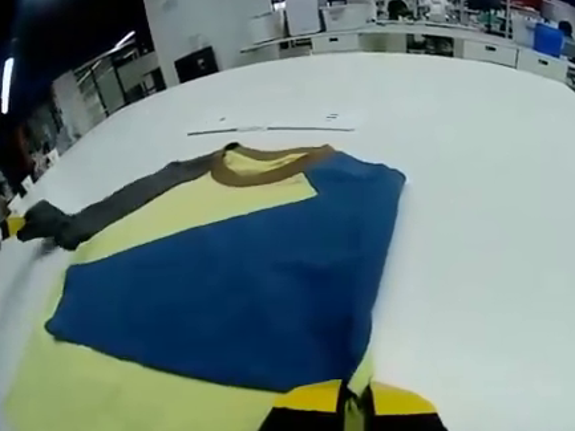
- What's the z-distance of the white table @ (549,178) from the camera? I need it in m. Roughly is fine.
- around 0.18 m
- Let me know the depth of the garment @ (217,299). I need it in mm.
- around 162 mm
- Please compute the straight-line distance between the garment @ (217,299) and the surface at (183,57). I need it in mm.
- around 2878 mm
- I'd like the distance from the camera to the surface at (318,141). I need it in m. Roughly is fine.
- around 0.30 m
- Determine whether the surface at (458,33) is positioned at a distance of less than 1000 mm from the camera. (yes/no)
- no
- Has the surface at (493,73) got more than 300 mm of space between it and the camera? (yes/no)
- yes
